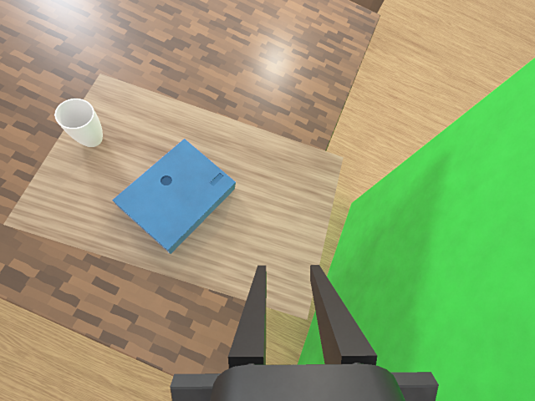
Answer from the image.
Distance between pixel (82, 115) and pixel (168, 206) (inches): 7.6
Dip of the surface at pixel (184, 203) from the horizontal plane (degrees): 0
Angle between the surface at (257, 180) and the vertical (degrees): 90
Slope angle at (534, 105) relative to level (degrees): 90
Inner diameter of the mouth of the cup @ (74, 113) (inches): 1.8
